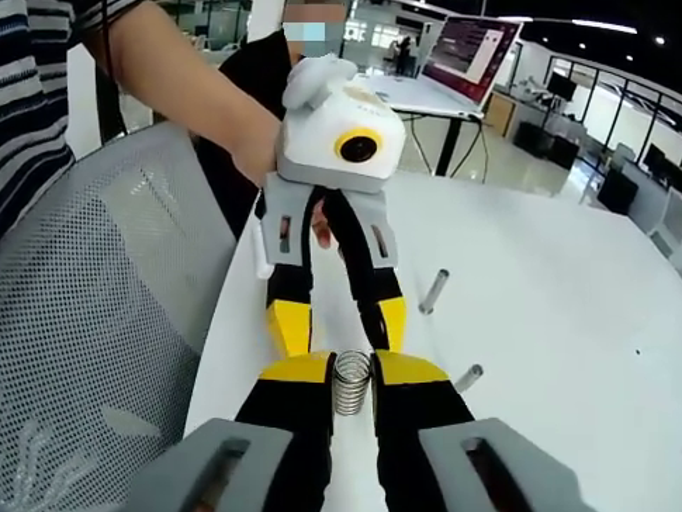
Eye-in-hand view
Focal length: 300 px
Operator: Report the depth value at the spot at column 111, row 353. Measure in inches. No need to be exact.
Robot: 7 inches
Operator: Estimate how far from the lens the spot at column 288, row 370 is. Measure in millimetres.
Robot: 98 millimetres
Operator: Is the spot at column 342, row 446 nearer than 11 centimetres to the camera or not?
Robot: no
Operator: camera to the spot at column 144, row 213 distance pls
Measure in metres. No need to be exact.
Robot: 0.23 metres
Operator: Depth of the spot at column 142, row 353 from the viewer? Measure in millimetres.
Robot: 201 millimetres
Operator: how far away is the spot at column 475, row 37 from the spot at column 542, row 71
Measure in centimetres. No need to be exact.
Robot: 558 centimetres
